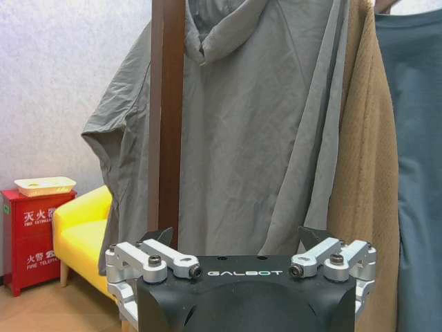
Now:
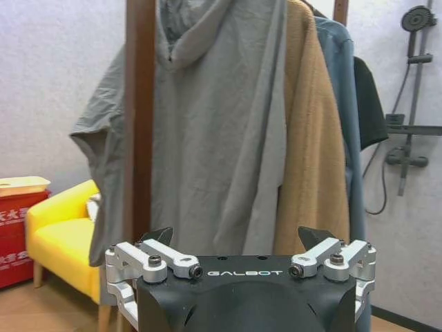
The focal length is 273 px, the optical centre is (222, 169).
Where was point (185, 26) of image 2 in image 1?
[219, 12]
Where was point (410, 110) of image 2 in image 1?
out of view
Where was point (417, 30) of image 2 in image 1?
out of view
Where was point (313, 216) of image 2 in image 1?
[369, 234]
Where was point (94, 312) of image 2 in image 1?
[116, 315]
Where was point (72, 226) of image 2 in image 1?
[97, 227]
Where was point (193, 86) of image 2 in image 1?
[227, 81]
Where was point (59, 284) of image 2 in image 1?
[83, 284]
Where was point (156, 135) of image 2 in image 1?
[184, 138]
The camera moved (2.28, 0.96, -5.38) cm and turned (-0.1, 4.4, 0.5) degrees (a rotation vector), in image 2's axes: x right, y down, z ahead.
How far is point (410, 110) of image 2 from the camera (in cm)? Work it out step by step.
In image 1: out of view, so can't triangulate
Estimated depth: about 143.8 cm
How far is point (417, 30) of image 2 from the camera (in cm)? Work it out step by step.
In image 1: out of view, so can't triangulate
Estimated depth: about 131.1 cm
